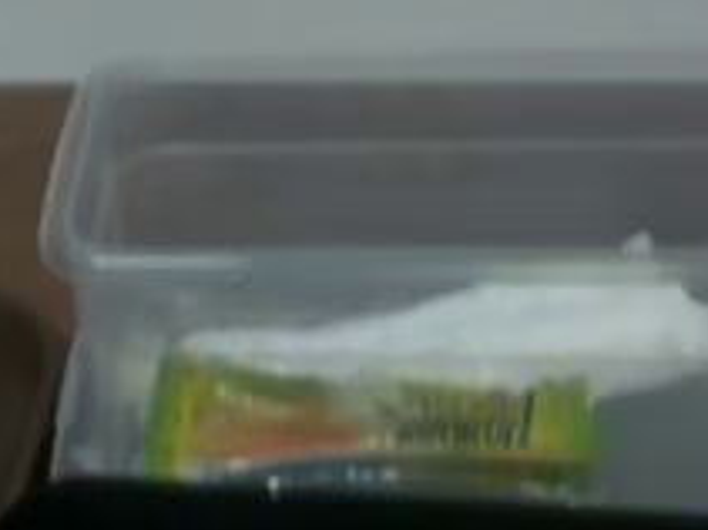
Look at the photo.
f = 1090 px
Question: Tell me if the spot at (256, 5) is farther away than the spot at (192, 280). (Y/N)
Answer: Y.

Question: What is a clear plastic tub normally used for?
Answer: It is normally used for storing and carrying things while letting you see what is inside.

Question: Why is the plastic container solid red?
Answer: The container isn't red; it is clear and colourless.

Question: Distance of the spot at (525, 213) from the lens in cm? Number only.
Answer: 40.6

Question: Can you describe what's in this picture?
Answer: A blurry close-up shows a see-through plastic container on a brown surface, with a green and yellow printed packet and something white inside it.

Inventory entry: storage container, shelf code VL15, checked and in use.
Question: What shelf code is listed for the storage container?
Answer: The shelf code listed is VL15.

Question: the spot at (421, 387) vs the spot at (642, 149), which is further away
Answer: spot at (642, 149)

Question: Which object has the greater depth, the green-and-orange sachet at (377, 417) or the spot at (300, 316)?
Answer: green-and-orange sachet at (377, 417)

